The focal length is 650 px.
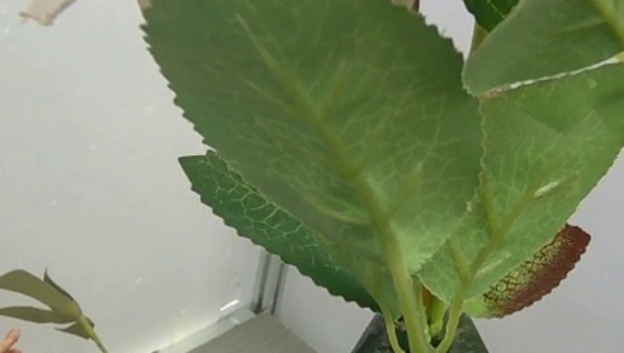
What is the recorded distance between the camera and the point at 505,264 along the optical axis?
0.105 m

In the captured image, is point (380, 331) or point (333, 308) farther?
point (333, 308)

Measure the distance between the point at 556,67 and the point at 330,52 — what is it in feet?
0.102

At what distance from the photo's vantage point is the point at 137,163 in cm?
66.6

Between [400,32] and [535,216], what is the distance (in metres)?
0.041

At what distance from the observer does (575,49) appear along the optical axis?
0.085 meters

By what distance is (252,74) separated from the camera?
0.267ft

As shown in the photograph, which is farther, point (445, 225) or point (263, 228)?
point (263, 228)

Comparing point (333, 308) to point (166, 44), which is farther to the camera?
point (333, 308)

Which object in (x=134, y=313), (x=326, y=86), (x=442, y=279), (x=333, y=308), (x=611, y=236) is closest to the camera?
(x=326, y=86)

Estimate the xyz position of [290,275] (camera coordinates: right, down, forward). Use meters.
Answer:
(-0.027, 0.135, 0.899)

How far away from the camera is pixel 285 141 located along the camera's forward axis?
8.7 cm

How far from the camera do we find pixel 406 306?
0.327 feet

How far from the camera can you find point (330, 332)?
861 millimetres

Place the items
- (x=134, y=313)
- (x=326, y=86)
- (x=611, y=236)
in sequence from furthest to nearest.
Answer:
(x=134, y=313) → (x=611, y=236) → (x=326, y=86)

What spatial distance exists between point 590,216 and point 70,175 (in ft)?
1.550

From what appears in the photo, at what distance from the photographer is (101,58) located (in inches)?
23.10

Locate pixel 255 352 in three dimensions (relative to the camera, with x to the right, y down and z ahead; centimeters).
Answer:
(-7.1, 22.8, 85.3)

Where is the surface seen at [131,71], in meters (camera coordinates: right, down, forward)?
(-0.151, -0.089, 0.612)

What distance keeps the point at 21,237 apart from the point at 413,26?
602mm

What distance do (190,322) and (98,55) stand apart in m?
0.385

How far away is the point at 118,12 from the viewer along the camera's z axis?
0.578 m
